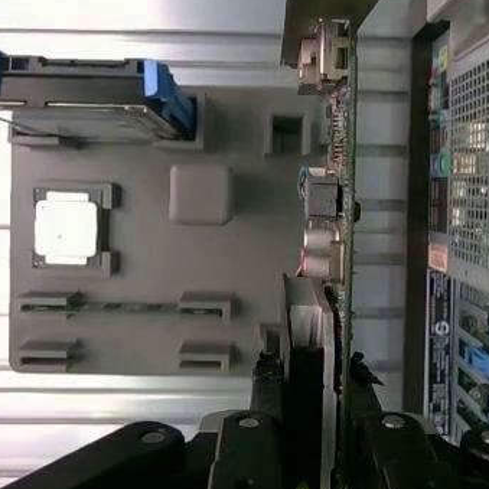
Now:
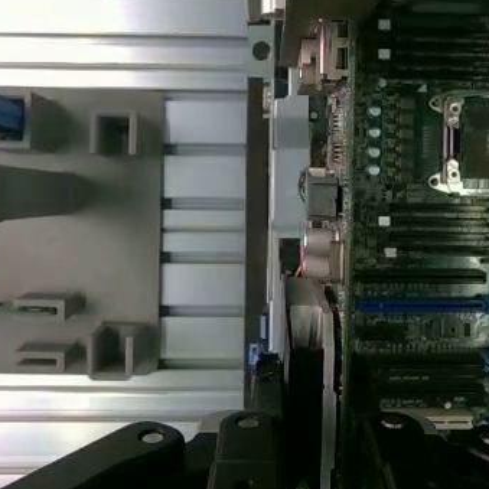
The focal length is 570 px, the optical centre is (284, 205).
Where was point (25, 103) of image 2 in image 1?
[198, 101]
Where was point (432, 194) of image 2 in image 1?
out of view
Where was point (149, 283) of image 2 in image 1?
hidden
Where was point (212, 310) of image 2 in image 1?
[366, 312]
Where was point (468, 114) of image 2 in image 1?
out of view
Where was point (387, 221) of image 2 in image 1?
out of view
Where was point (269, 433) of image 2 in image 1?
on the gripper
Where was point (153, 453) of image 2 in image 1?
on the gripper
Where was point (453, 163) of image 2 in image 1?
out of view
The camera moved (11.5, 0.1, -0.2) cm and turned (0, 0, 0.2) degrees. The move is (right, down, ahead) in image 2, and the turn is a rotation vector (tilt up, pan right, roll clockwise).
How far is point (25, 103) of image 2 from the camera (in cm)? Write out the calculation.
Same point in image 1: (198, 101)
Lens distortion: small
With the camera's turn undone = (198, 101) rotated by (0, 0, -0.2) degrees = (198, 101)
Disparity in x = 198 − 25 = 173 px
Pixels from centre = 198 − 284 = -86 px
Depth = (focal length × move right − pixels from centre × move ahead) / disparity = (570 × 11.5 − (-86) × (-0.2)) / 173 = (6555 − 17.2) / 173 = 6537.8 / 173 = 37.8 cm
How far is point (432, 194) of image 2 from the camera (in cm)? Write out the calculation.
Same point in image 1: out of view, so can't triangulate
Depth ≈ 40.6 cm
